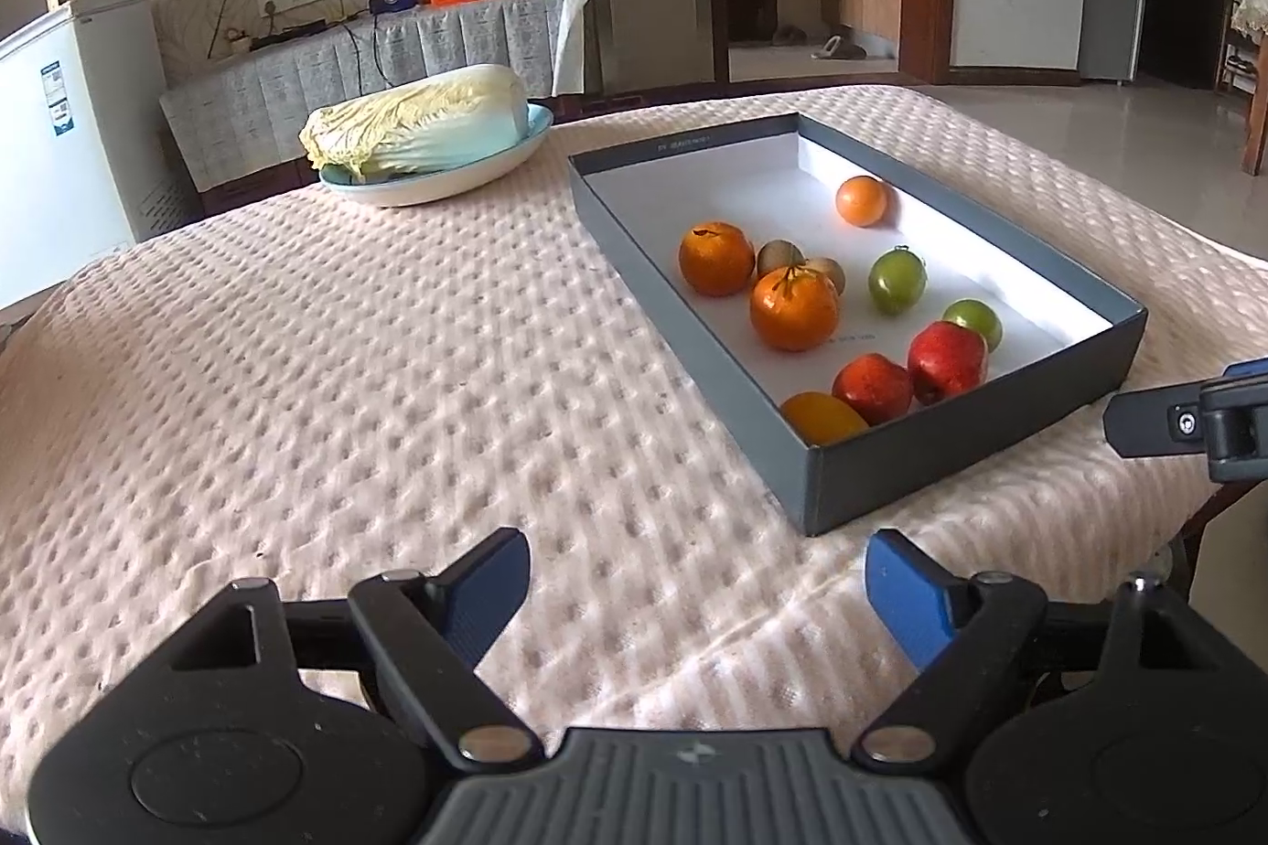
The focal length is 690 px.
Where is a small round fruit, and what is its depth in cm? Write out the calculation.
Position in the image: (718, 260)
Endpoints: (678, 258), (754, 258)
Span in pixels = 754 - 678 = 76 px
Physical span ≈ 3.7 cm
Distance from the camera = focal length × physical span / span in pixels = 690 × 3.7 / 76 = 33.6 cm
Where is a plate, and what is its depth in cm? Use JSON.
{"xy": [408, 189], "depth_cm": 45.4}
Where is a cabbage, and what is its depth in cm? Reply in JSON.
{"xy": [454, 119], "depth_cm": 47.8}
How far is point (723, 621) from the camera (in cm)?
19.8
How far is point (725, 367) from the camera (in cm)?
24.5
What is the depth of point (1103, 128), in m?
2.249
